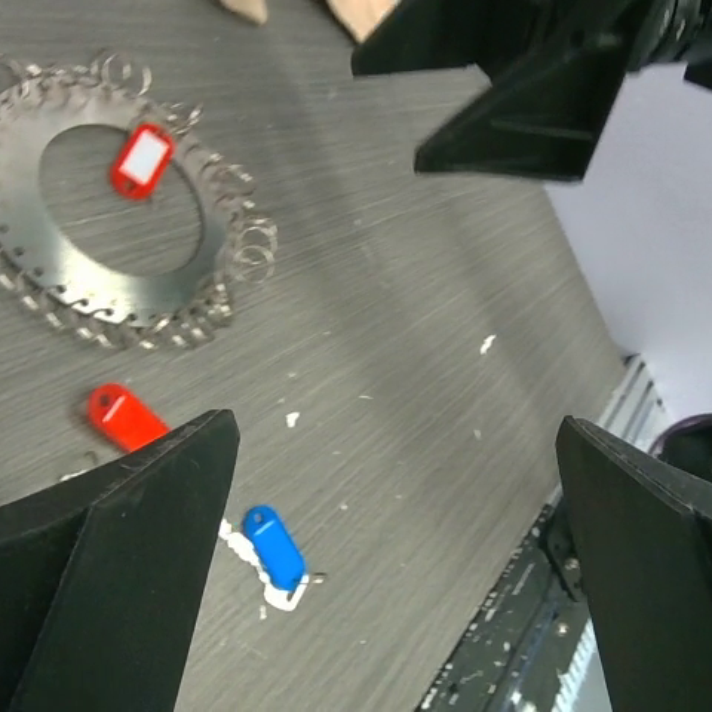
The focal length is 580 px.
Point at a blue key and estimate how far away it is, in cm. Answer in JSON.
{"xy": [276, 549], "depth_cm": 30.7}
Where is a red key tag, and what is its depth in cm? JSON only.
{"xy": [141, 163], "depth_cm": 31.2}
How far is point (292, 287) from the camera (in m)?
0.375
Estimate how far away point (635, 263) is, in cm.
76.3
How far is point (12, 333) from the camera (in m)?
0.249
